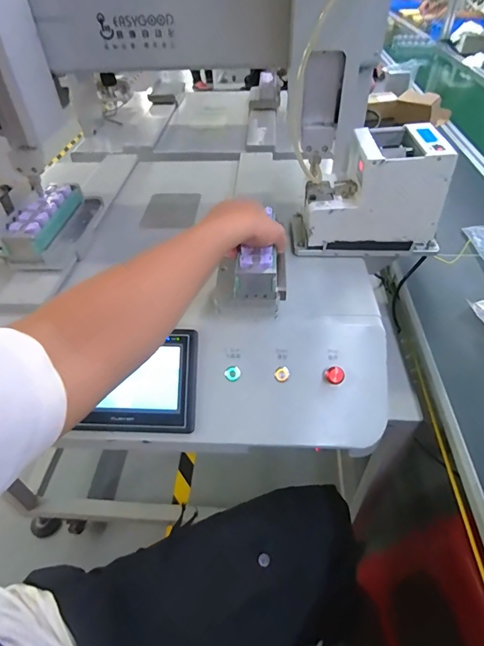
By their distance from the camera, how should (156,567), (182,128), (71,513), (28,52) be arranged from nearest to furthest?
(156,567)
(28,52)
(71,513)
(182,128)

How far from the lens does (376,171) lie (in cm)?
56.5

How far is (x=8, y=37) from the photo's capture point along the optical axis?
54.0 centimetres

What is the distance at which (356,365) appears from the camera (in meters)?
0.531

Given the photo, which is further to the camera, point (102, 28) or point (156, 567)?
point (102, 28)

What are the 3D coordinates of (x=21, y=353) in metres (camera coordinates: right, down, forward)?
(-0.149, 0.021, 0.262)

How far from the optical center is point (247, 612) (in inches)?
18.90

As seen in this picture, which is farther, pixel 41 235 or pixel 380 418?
pixel 41 235

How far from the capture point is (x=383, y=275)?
2.812ft

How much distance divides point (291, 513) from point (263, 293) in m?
0.318

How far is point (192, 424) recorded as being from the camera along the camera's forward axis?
1.765 ft

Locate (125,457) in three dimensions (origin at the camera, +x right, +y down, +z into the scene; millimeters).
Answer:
(-376, 434, 1251)

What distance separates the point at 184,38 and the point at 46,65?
0.749 feet

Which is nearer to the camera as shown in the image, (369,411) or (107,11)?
(369,411)

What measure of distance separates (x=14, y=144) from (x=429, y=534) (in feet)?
3.649

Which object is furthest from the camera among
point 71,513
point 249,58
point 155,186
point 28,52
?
point 71,513

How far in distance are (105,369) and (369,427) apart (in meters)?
0.351

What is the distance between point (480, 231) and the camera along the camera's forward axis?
829 mm

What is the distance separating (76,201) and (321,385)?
55.1cm

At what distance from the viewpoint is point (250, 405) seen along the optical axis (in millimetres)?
539

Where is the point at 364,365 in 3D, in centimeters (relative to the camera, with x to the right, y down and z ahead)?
(16.7, 5.8, 53.0)

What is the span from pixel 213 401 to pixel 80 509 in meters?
0.764

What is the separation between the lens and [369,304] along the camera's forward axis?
1.901ft
